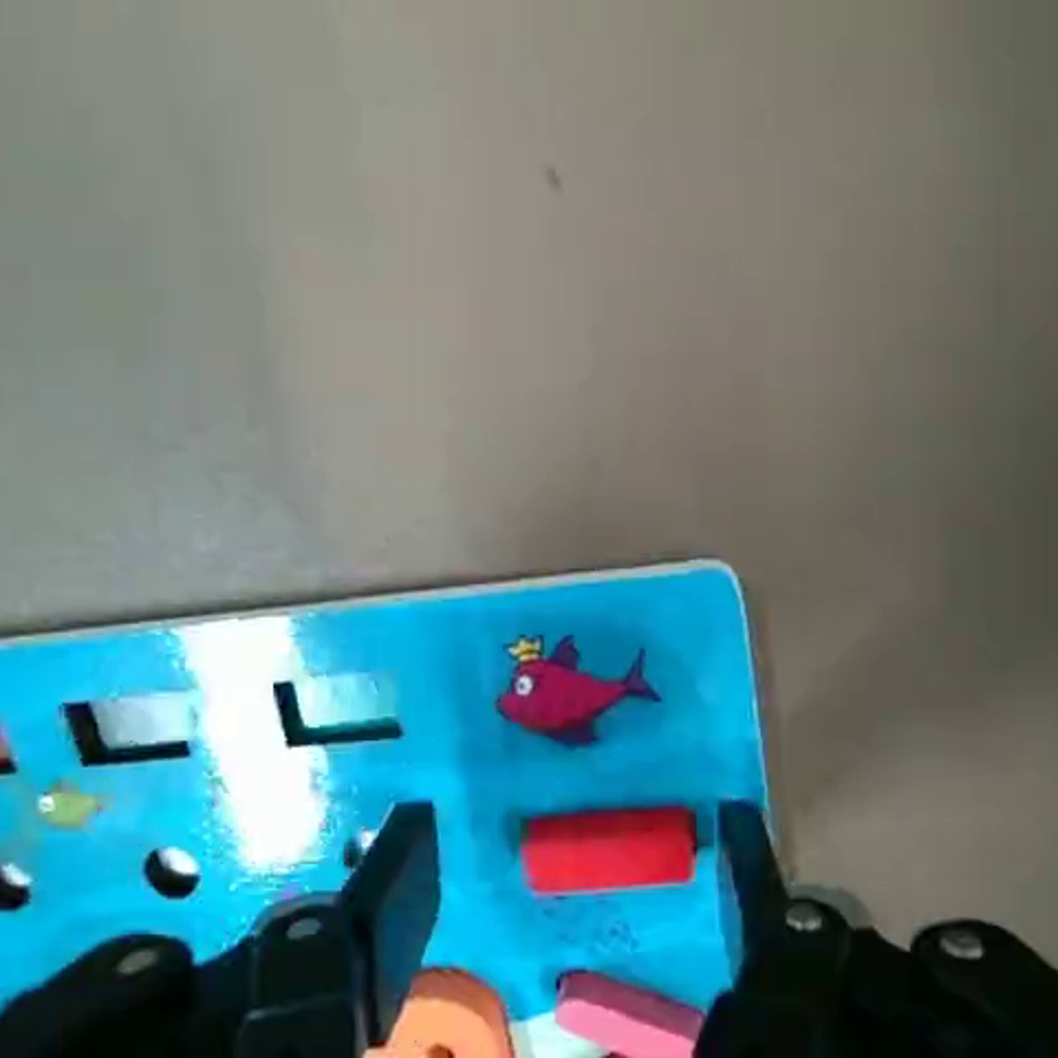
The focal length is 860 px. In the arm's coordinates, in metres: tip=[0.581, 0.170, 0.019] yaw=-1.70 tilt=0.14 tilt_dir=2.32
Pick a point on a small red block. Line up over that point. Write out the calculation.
Small red block: pixel (629, 847)
Going straight down, the gripper lands at: (588, 807)
Gap right in the picture ~ 0.009 m
Gap up in the picture ~ -0.005 m
Picture right, in the arm's axes = (cos(yaw), sin(yaw)) = (cos(-1.70), sin(-1.70)) = (-0.129, -0.992)
Picture up, in the arm's axes = (-sin(yaw), cos(yaw)) = (0.992, -0.129)
Move = gap right * picture right + gap up * picture up = 0.009 * (-0.129, -0.992) + (-0.005) * (0.992, -0.129) = (-0.006, -0.008) m
Target = tip + move = (0.581, 0.170) + (-0.006, -0.008) = (0.575, 0.162) m
Distance to move = sqrt((-0.006)**2 + (-0.008)**2) = 0.010 m
Lined up already (within 0.02 m)? 0.010 < 0.02, so yes
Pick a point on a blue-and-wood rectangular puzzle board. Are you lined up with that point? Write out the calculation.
Blue-and-wood rectangular puzzle board: pixel (201, 776)
Going straight down, the gripper lands at: (588, 807)
Gap right in the picture ~ -0.079 m
Gap up in the picture ~ 0.003 m
Picture right, in the arm's axes = (cos(yaw), sin(yaw)) = (cos(-1.70), sin(-1.70)) = (-0.129, -0.992)
Picture up, in the arm's axes = (-sin(yaw), cos(yaw)) = (0.992, -0.129)
Move = gap right * picture right + gap up * picture up = -0.079 * (-0.129, -0.992) + 0.003 * (0.992, -0.129) = (0.013, 0.078) m
Target = tip + move = (0.581, 0.170) + (0.013, 0.078) = (0.594, 0.248) m
Distance to move = sqrt(0.013**2 + 0.078**2) = 0.079 m
Lined up (within 0.02 m)? 0.079 >= 0.02, so no
